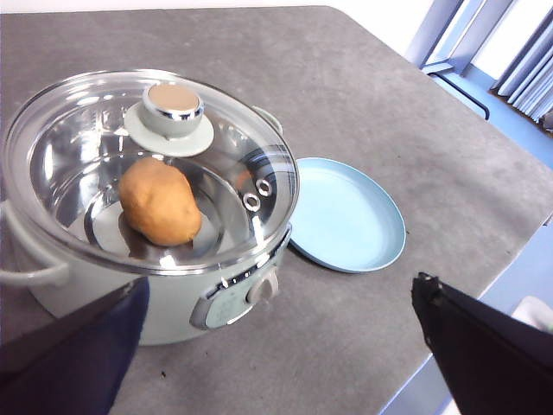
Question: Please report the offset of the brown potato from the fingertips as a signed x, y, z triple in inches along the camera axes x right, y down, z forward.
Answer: (-4.3, -1.1, 8.5)

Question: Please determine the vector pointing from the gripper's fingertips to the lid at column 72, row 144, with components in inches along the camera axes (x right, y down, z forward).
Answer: (-7.5, -3.3, 8.9)

